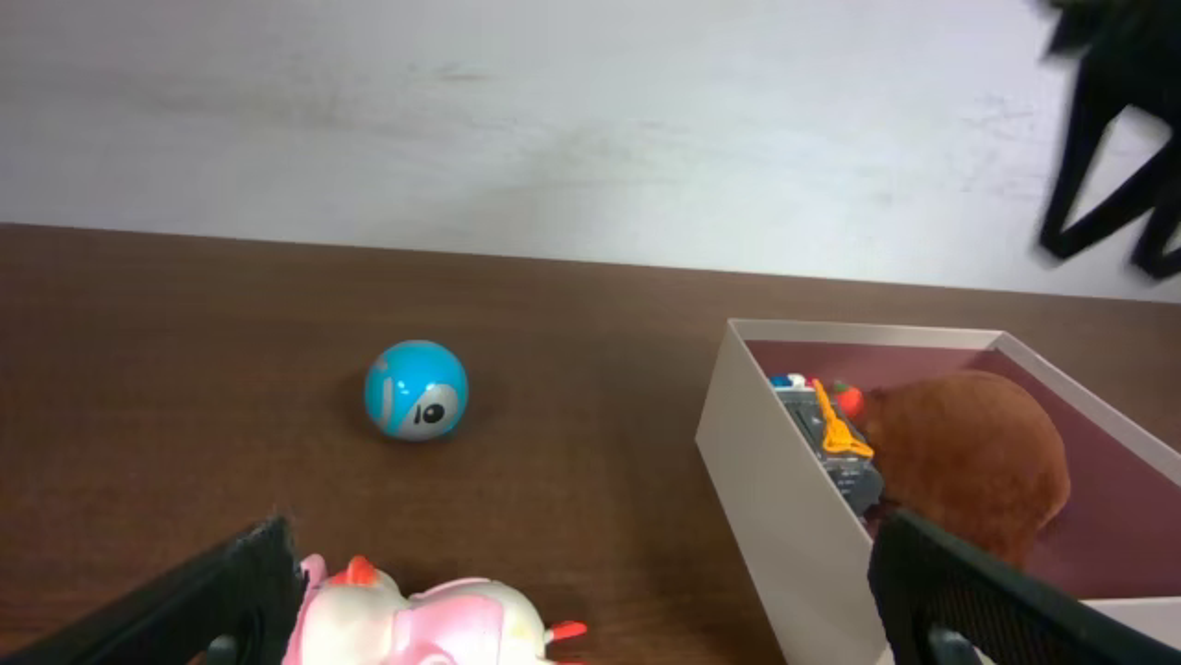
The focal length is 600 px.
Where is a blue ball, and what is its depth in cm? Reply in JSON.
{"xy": [416, 381], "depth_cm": 33.2}
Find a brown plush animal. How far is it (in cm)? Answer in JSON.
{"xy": [969, 455], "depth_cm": 31.7}
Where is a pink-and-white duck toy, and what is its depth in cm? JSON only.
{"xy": [465, 625], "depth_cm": 21.0}
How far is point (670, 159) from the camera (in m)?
0.588
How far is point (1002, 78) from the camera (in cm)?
58.7
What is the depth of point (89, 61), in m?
0.486
